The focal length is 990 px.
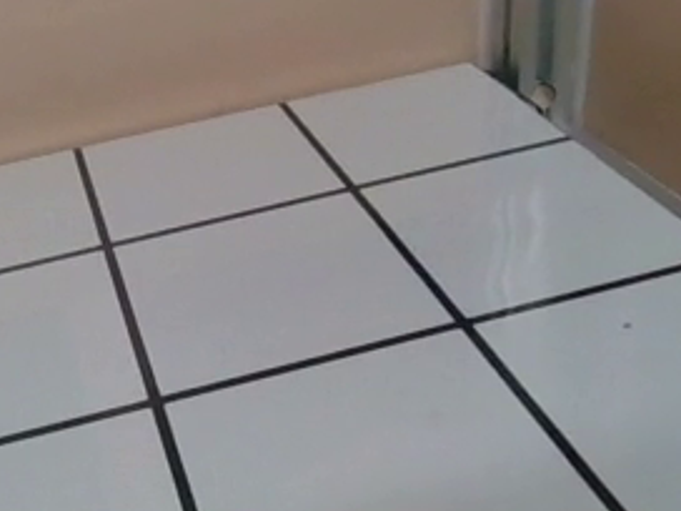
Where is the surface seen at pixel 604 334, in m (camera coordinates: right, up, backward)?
(0.079, -0.025, -0.314)

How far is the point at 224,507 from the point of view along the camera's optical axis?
0.841 ft

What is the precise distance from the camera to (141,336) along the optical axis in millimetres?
324

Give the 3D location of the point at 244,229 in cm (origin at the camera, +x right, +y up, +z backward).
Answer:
(-3.8, 1.0, -38.0)

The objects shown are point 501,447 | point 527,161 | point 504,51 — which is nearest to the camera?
point 501,447

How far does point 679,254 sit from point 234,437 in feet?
0.548

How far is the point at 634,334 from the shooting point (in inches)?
12.35

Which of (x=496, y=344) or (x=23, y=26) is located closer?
(x=496, y=344)

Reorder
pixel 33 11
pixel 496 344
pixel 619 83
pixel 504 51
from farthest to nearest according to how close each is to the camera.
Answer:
1. pixel 504 51
2. pixel 619 83
3. pixel 33 11
4. pixel 496 344

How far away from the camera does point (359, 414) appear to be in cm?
28.6

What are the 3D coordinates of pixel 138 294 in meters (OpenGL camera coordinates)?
(-0.072, -0.014, -0.346)

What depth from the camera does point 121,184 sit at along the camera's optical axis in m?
0.421

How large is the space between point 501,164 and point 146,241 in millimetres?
146

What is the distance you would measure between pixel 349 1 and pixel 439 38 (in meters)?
0.055

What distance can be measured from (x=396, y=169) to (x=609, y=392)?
0.154m

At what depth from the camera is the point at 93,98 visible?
1.592 ft

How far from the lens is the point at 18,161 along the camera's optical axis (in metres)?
0.484

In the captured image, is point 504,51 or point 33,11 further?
point 504,51

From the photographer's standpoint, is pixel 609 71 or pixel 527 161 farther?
pixel 609 71

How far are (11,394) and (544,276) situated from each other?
0.589 feet

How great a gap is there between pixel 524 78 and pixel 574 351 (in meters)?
0.252

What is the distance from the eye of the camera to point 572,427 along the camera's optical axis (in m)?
0.279

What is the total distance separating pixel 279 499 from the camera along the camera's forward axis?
10.17 inches
